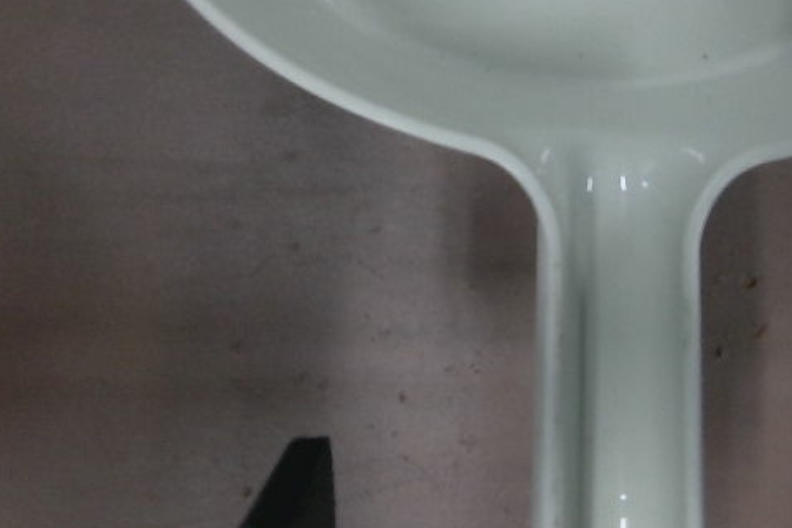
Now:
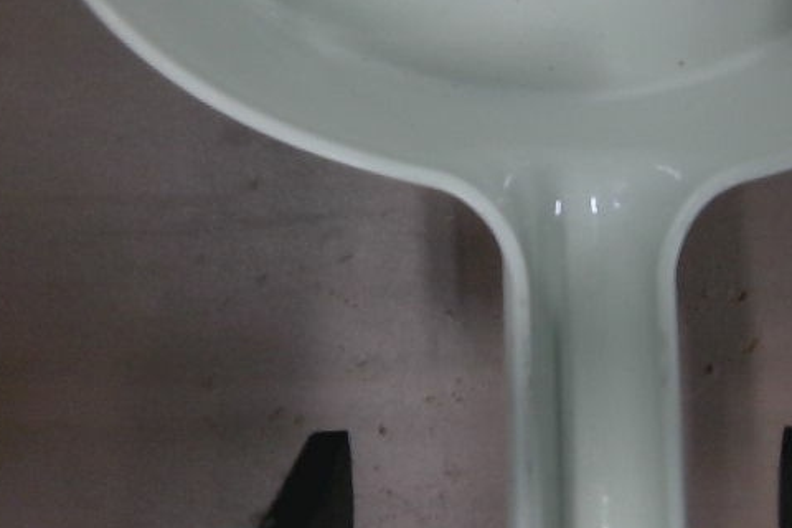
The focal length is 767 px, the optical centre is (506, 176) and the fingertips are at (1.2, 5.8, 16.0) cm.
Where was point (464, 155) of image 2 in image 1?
[503, 129]
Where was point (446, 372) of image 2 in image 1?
[466, 343]
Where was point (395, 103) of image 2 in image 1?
[433, 80]
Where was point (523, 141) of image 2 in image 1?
[556, 120]
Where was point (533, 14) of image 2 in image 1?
[565, 3]
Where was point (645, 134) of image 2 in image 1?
[672, 119]
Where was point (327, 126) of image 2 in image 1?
[376, 95]
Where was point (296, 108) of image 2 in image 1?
[346, 77]
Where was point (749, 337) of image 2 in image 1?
[759, 322]
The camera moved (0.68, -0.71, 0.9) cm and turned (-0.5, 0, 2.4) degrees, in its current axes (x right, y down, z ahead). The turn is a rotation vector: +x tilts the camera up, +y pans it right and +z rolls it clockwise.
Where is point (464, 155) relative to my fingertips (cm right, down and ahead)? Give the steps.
In image 1: (503, 129)
Lens distortion: small
Without the rotation = (503, 129) rotated by (0.5, 0, -2.4) degrees = (501, 122)
Disparity in x = 501 - 464 = 37 px
Pixels from centre = 501 - 506 = -5 px
Depth = (focal length * move right - pixels from centre * move ahead) / disparity = (767 * 0.68 - (-5) * 0.9) / 37 = (521.56 - (-4.5)) / 37 = 526.06 / 37 = 14.2 cm
Right of the camera = (x - centre x) * depth / focal length = (464 - 506) * 14.2 / 767 = -0.8 cm
Down from the camera = (y - centre y) * depth / focal length = (155 - 176) * 14.2 / 767 = -0.4 cm
Offset = (right, down, depth) - fingertips = (-0.8, -0.4, 14.2) - (1.2, 5.8, 16.0) = (-2.0, -6.2, -1.8) cm
Between the fingers? no
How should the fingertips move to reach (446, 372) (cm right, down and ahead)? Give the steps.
In image 1: (466, 343)
Lens distortion: small
Without the rotation = (466, 343) rotated by (0.5, 0, -2.4) degrees = (473, 338)
Disparity in y = 338 - 372 = -34 px
Pixels from centre = 338 - 176 = 162 px
Depth = (focal length * move down - pixels from centre * move ahead) / disparity = (767 * (-0.71) - 162 * 0.9) / (-34) = (-544.57 - 145.8) / (-34) = -690.37 / (-34) = 20.3 cm
Right of the camera = (x - centre x) * depth / focal length = (446 - 506) * 20.3 / 767 = -1.6 cm
Down from the camera = (y - centre y) * depth / focal length = (372 - 176) * 20.3 / 767 = 5.2 cm
Offset = (right, down, depth) - fingertips = (-1.6, 5.2, 20.3) - (1.2, 5.8, 16.0) = (-2.8, -0.6, 4.3) cm
Between the fingers? no
